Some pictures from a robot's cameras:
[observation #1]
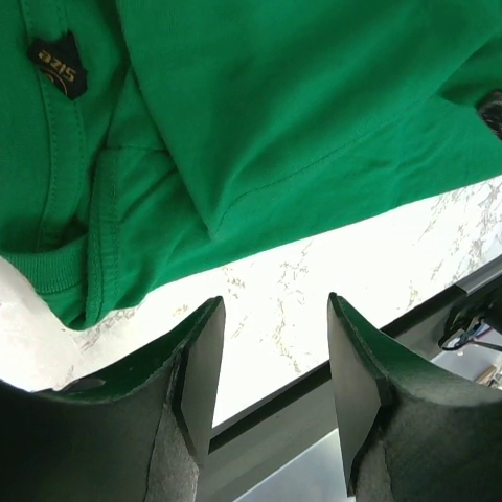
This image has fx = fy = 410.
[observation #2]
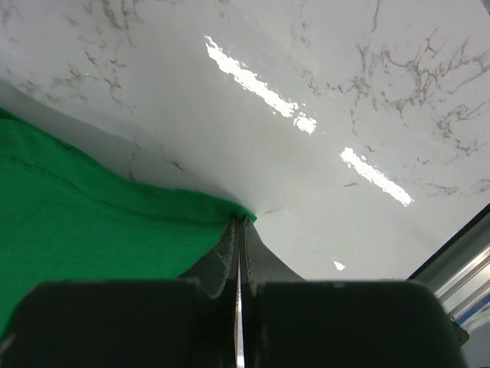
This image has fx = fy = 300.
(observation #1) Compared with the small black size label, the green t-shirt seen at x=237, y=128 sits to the right in the photo.
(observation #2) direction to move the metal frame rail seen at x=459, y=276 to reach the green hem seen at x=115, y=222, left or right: left
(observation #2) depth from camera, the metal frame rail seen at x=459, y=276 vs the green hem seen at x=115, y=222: farther
